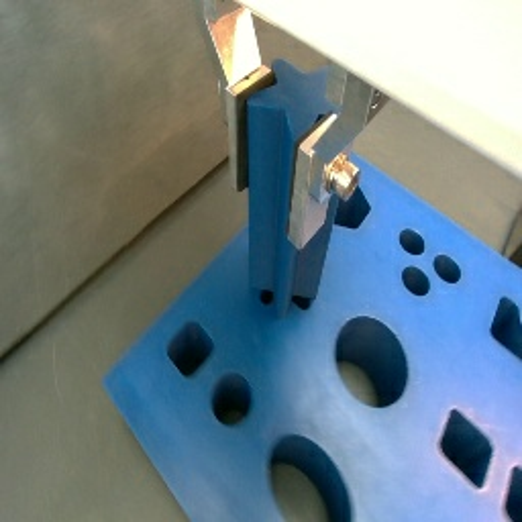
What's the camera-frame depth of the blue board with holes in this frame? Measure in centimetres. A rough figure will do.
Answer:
Approximately 19 centimeters.
